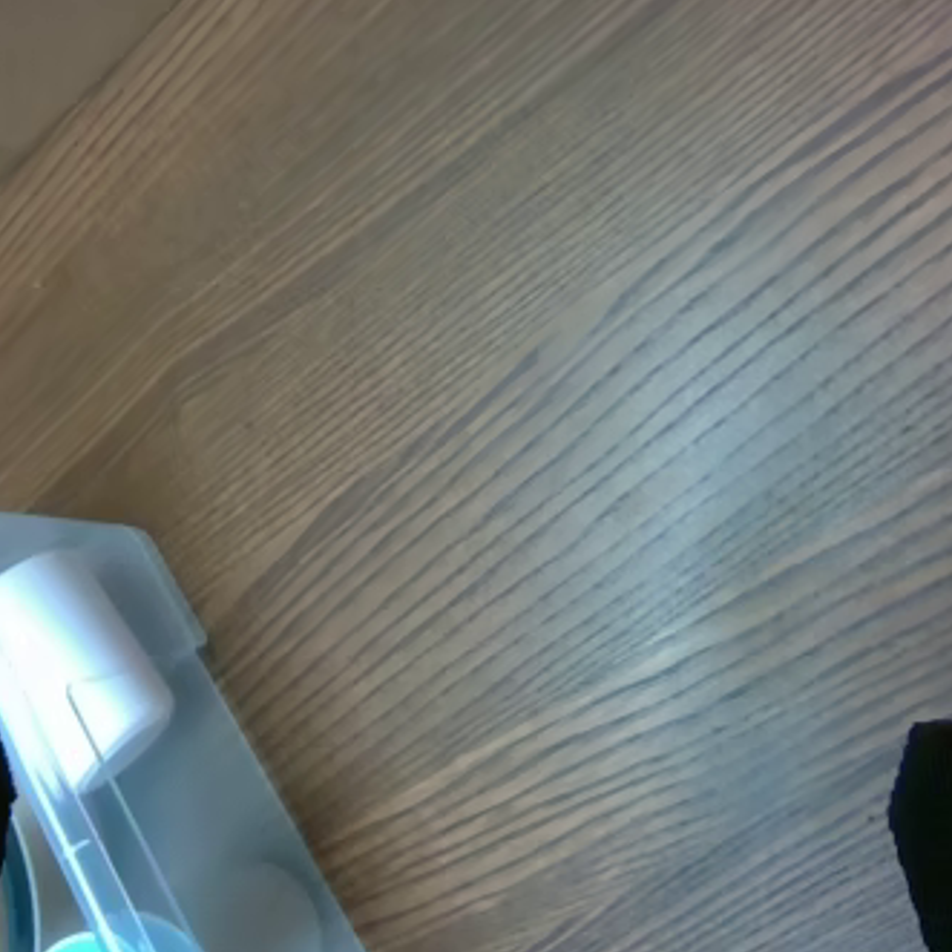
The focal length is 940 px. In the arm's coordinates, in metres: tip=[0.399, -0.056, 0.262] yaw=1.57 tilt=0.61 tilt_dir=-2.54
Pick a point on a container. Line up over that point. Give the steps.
Container: pixel (174, 838)
Spot straight below the gripper: (708, 573)
Offset right in the image ≈ -0.196 m
Offset up in the image ≈ -0.106 m
Image right, in the arm's axes = (cos(yaw), sin(yaw)) = (cos(1.57), sin(1.57)) = (0.001, 1.000)
Image up, in the arm's axes = (-sin(yaw), cos(yaw)) = (-1.000, 0.001)
Move = offset right * image right + offset up * image up = -0.196 * (0.001, 1.000) + (-0.106) * (-1.000, 0.001) = (0.106, -0.196) m
Goal = tip + move = (0.399, -0.056) + (0.106, -0.196) = (0.505, -0.252) m
Distance to move = sqrt(0.106^2 + (-0.196)^2) = 0.223 m
Already lined up (within 0.02 m)? 0.223 >= 0.02, so no
